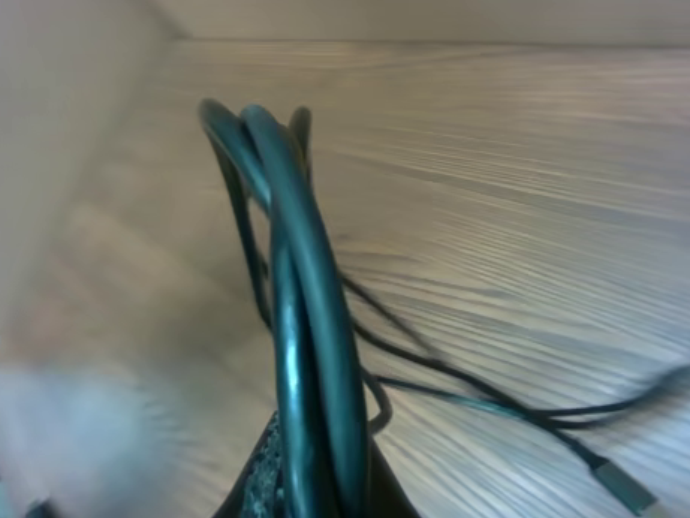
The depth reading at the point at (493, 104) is 19.9 inches.
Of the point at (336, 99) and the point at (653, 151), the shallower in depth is the point at (653, 151).
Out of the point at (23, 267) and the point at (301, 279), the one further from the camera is the point at (23, 267).
